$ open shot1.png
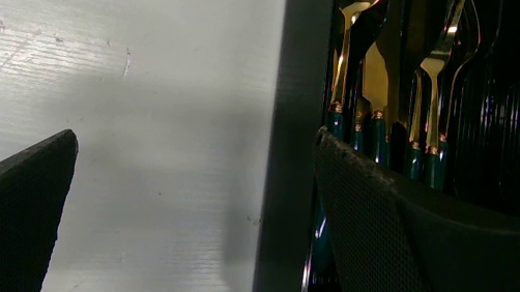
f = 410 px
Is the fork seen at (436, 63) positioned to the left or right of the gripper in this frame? right
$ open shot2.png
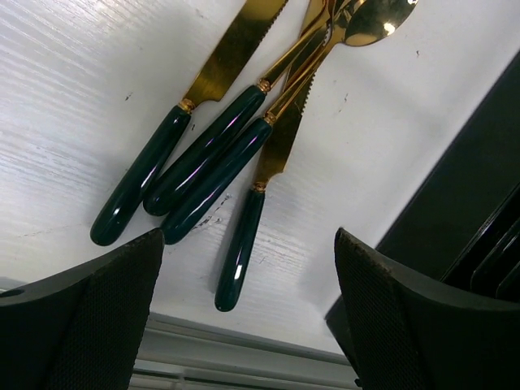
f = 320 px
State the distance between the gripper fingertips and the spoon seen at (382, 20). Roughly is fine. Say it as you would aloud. thirteen centimetres
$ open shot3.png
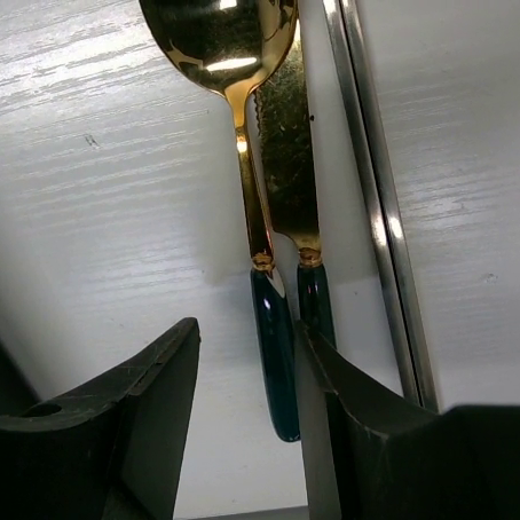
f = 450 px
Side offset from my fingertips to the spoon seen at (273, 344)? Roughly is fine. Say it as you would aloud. one centimetre right
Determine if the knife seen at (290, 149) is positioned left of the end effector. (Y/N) N
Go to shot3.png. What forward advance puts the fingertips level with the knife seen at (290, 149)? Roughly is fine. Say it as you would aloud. three centimetres
